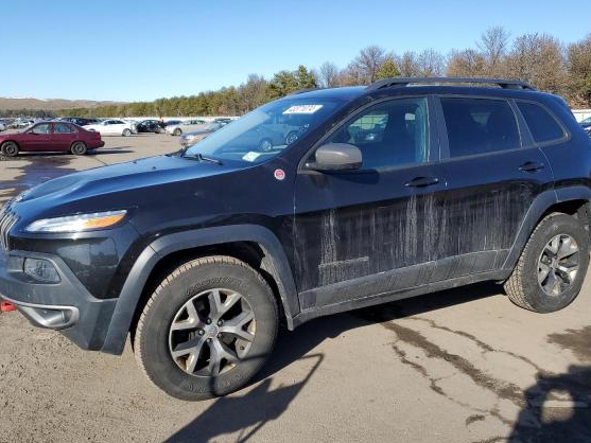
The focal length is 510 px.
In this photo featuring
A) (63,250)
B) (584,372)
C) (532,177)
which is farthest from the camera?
(532,177)

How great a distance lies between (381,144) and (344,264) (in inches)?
35.5

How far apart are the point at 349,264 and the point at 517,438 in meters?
1.38

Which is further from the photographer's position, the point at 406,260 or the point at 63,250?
the point at 406,260

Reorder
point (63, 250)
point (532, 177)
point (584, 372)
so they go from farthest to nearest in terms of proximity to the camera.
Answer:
point (532, 177) → point (584, 372) → point (63, 250)

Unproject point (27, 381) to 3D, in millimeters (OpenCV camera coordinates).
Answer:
(-1755, 1045, 3312)

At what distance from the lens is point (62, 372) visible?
3.42 m

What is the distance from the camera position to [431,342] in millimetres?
3851

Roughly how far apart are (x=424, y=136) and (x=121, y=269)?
229 centimetres

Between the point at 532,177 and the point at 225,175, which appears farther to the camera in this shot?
the point at 532,177

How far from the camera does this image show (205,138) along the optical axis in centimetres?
449

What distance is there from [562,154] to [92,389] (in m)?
4.07

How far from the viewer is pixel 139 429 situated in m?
2.81

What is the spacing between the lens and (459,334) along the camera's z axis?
13.1ft

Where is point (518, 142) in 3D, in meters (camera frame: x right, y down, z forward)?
(1.81, -0.64, 4.14)

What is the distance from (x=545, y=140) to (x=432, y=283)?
5.50 ft

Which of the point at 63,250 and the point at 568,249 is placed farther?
the point at 568,249

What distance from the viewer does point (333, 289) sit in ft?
10.9

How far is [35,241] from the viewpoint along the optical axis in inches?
110

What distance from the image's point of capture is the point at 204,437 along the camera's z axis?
2.73 m

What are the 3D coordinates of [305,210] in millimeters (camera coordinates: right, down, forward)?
(60, -69, 3166)

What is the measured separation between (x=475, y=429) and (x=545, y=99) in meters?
3.07

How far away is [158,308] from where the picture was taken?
9.39ft
